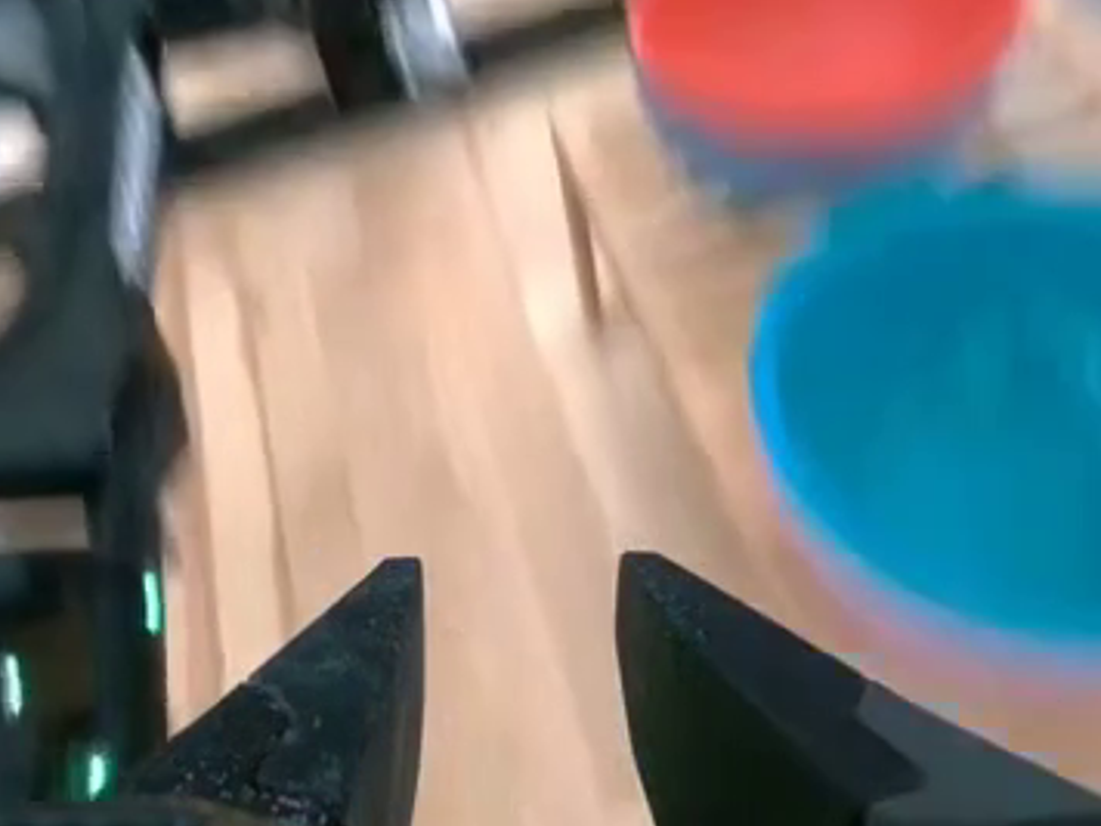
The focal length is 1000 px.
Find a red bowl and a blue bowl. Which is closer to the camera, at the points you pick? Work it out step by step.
Red bowl: at (824, 17), depth: about 44.9 cm
Blue bowl: at (1071, 428), depth: about 29.3 cm
Compare the depths: 29.3 < 44.9
Closer to the camera: blue bowl
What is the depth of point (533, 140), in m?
0.76
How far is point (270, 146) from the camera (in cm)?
81.6
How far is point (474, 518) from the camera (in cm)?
59.6
